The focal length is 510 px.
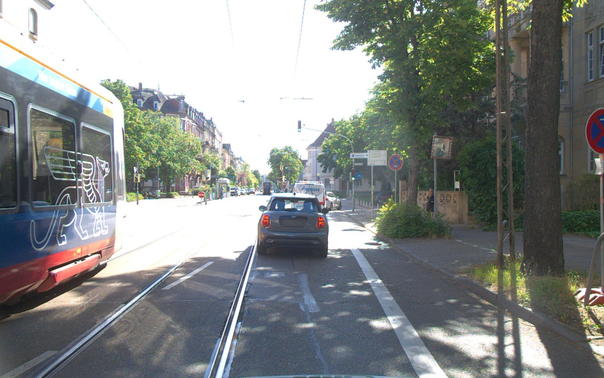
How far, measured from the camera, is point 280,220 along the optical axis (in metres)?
11.6

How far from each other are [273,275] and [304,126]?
29596mm

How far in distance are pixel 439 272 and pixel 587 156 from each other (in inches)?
668

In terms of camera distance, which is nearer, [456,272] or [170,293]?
[170,293]

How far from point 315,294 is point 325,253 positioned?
4.29 metres

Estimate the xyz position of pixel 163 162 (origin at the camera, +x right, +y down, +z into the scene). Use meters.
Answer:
(-21.88, -3.37, 77.28)

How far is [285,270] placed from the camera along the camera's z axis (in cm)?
974

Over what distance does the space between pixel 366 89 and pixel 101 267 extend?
42384mm

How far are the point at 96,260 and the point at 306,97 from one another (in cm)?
3439

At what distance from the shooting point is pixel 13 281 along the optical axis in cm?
575

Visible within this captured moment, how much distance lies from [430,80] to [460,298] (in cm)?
1043

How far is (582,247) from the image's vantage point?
1337cm

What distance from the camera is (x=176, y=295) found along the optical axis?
7290mm

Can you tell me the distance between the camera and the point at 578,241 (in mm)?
14805

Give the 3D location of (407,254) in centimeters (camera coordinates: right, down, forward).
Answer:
(265, 173, 1338)

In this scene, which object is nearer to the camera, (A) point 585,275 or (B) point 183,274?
(A) point 585,275

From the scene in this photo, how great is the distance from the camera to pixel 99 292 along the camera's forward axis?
7529 millimetres

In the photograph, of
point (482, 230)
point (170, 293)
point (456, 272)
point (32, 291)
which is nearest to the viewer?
point (32, 291)

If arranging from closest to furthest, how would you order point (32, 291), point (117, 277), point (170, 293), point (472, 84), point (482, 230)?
point (32, 291), point (170, 293), point (117, 277), point (472, 84), point (482, 230)

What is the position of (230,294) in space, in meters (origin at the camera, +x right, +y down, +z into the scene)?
(-1.12, 1.52, 7.48)

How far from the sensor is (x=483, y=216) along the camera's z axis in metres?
19.3

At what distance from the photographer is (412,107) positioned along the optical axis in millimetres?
17139

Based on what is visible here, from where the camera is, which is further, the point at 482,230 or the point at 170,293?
the point at 482,230
